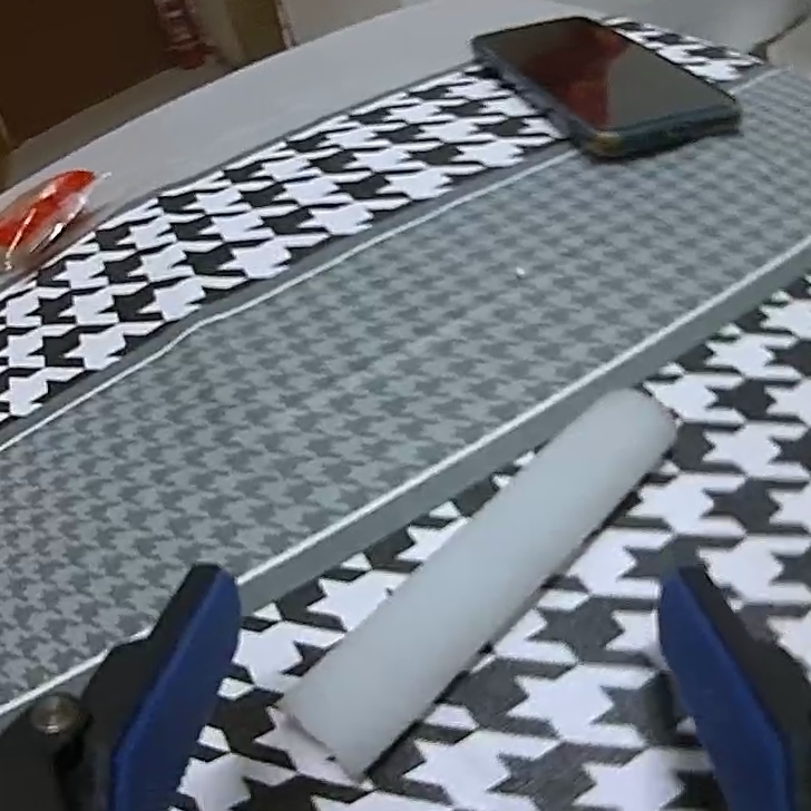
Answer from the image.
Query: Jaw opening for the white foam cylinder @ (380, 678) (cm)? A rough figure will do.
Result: Around 2 cm.
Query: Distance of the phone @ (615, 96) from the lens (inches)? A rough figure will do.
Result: Around 11 in.
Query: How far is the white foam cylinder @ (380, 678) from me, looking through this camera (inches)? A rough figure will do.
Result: Around 5 in.
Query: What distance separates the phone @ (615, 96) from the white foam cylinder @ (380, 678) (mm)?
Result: Around 256 mm.
